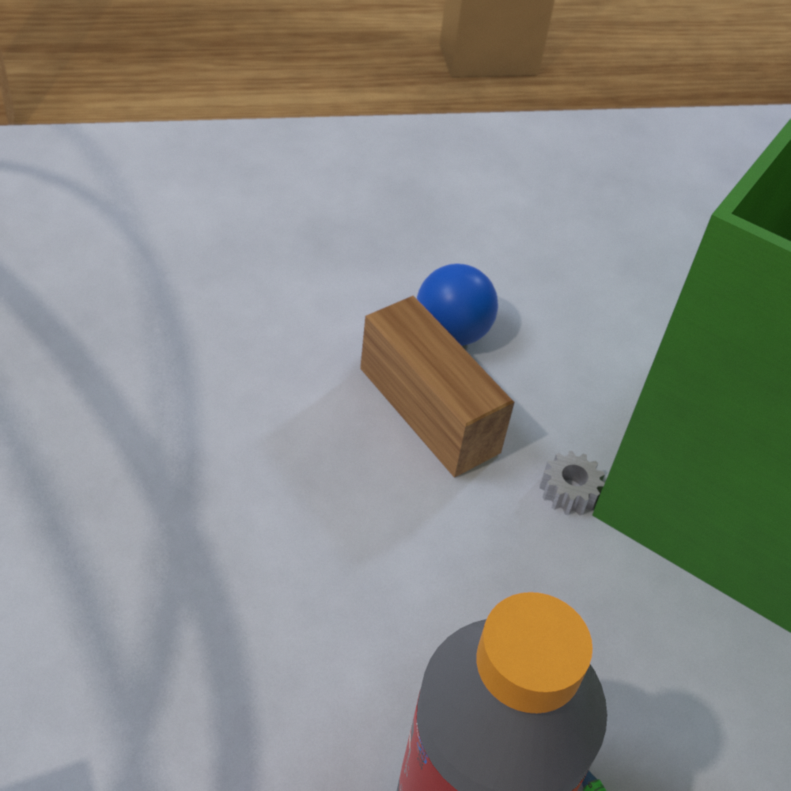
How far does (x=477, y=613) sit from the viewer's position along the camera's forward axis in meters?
0.438

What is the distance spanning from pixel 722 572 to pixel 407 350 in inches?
6.40

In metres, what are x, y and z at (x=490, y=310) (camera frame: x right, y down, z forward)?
(0.045, -0.040, 0.513)

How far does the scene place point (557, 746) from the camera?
0.302 m

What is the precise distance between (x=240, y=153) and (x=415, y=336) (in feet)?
0.662

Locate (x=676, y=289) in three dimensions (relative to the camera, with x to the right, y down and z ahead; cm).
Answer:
(15.0, -5.7, 57.7)

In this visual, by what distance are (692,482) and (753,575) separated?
4.9cm

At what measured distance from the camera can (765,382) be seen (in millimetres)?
375

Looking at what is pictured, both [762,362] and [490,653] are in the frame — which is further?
[762,362]

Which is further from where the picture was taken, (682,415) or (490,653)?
(682,415)

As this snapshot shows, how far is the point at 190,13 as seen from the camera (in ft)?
6.157

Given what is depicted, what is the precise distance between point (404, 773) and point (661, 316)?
29.6cm

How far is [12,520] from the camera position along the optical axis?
1.467ft

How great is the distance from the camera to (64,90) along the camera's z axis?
5.576 feet

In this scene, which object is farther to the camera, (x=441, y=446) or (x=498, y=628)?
(x=441, y=446)

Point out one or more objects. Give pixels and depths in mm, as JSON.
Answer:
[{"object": "block", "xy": [435, 385], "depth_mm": 466}, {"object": "bottle", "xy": [509, 704], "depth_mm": 294}]

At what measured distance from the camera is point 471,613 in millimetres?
438

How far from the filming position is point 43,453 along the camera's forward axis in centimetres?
47.1
